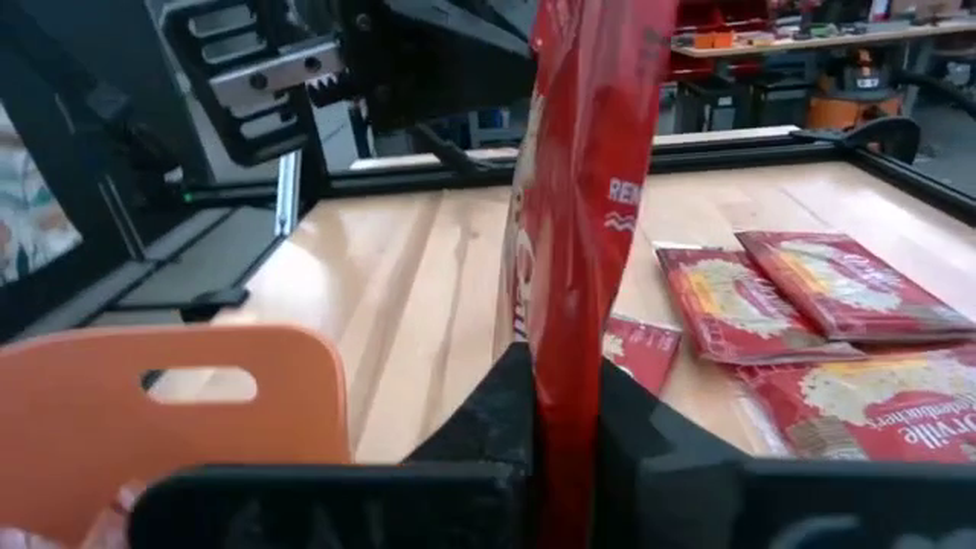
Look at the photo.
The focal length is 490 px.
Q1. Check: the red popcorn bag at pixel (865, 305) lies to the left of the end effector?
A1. Nope.

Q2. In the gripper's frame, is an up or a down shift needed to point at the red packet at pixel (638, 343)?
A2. In gripper coordinates, the vertical direction toward the red packet at pixel (638, 343) is down.

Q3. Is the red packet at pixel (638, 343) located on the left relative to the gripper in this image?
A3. Nope.

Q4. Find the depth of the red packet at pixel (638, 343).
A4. About 34.9 cm from the camera.

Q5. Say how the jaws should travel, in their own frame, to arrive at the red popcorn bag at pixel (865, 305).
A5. Move 25.6 cm right, 8.5 cm down and 22.2 cm forward.

